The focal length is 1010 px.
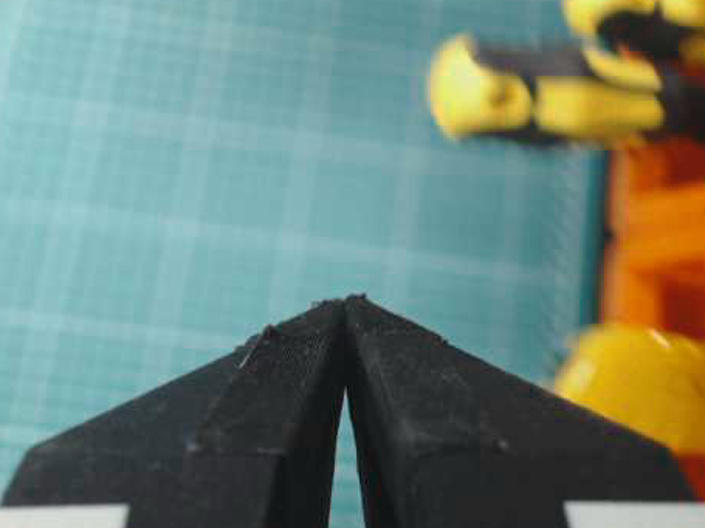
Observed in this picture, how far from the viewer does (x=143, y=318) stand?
1.405 ft

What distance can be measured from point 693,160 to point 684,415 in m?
0.082

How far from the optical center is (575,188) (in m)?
0.461

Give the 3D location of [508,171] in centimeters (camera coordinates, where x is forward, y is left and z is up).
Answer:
(46.0, -7.1, 4.2)

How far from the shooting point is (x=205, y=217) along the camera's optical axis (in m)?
0.441

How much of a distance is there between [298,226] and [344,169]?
0.034 meters

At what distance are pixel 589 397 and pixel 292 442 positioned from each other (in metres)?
0.195

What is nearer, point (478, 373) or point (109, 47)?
point (478, 373)

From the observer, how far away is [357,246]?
0.445 metres

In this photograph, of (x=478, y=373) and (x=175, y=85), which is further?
(x=175, y=85)

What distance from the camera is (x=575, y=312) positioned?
448 mm

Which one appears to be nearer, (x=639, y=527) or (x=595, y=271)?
(x=639, y=527)

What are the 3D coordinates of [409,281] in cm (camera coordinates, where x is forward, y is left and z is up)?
(44.4, -2.5, -0.8)

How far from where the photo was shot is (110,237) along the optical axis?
435 mm

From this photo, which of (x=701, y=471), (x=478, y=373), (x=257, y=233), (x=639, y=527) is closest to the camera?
(x=639, y=527)

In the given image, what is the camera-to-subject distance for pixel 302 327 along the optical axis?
0.128 metres

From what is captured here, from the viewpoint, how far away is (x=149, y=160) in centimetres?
44.4

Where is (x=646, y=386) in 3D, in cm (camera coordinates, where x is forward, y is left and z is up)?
(27.6, -8.0, -3.3)

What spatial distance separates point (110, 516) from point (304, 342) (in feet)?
0.155

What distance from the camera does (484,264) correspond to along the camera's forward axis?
17.68 inches

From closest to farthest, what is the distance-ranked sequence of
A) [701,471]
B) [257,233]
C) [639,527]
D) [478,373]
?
[639,527] < [478,373] < [701,471] < [257,233]

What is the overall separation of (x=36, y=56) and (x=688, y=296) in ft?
0.990

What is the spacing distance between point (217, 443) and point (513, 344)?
36.5cm
